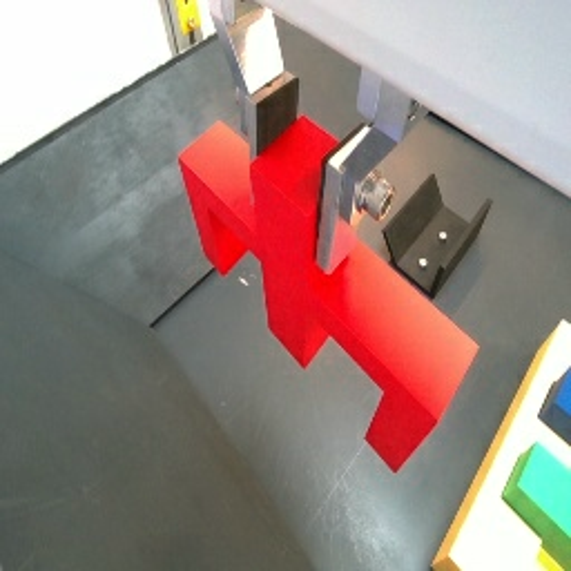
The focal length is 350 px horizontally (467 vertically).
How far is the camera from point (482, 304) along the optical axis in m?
0.441

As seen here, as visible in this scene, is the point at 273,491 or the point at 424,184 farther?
the point at 424,184

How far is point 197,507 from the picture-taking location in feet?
0.940

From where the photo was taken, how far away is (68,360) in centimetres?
31.8

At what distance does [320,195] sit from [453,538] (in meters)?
0.270

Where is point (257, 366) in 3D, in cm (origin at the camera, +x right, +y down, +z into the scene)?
(-2.5, 7.1, 41.8)

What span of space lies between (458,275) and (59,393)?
0.464 meters

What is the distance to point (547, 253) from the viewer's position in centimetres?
47.2

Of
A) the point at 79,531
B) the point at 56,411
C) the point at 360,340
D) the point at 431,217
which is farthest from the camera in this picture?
the point at 431,217

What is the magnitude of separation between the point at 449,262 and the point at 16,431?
43.6 centimetres

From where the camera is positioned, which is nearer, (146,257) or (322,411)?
(322,411)

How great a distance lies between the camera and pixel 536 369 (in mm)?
355

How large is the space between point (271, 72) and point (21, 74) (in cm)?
49.9

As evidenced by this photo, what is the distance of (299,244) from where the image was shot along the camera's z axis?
14.5 cm

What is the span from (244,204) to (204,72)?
0.358 metres

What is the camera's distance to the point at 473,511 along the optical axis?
285mm

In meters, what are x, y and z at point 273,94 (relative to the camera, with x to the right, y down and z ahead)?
(-0.002, -0.057, 0.138)

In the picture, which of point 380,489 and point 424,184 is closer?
point 380,489

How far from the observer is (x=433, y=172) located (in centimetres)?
54.6

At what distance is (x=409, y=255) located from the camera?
47.7cm

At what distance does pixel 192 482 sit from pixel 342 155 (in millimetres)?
261

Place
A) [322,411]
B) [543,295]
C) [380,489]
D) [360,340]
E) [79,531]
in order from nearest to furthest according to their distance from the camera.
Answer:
[360,340] → [79,531] → [380,489] → [322,411] → [543,295]

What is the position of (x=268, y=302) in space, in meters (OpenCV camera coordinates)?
(-0.006, 0.006, 0.206)
